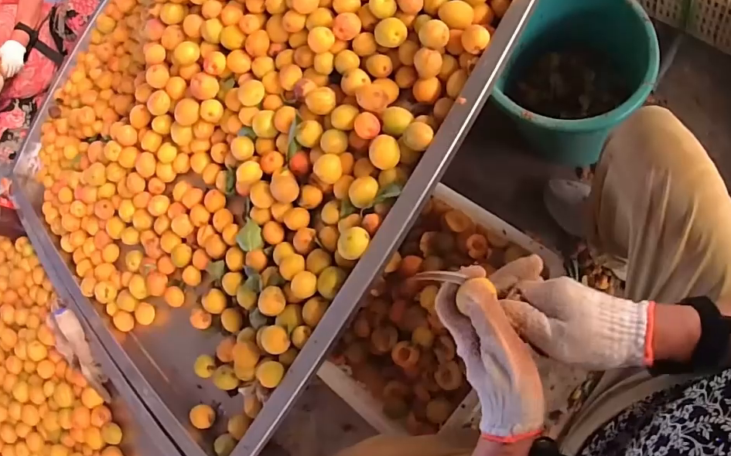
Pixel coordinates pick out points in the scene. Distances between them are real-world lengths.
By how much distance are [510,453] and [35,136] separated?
123.6 cm

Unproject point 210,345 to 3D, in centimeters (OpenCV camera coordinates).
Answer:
(-23.0, 17.7, 67.1)

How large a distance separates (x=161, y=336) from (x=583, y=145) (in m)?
0.85

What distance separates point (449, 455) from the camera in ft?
1.70

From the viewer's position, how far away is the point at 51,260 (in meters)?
0.78

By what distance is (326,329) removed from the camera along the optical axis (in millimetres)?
531

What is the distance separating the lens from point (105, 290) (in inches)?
27.55

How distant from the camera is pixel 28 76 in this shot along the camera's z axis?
3.623ft

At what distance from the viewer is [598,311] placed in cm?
32.5

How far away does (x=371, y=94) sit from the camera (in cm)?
56.8

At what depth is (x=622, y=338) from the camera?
312mm

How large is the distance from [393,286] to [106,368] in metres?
0.49

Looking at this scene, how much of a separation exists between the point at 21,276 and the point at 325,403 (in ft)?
2.46

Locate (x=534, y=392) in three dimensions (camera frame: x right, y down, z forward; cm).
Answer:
(13.0, 12.2, 32.7)

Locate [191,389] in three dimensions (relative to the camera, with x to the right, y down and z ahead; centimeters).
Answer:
(-25.5, 24.4, 64.6)

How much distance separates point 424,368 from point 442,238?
198mm

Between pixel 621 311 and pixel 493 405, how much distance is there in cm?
12.2

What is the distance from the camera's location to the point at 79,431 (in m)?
0.69
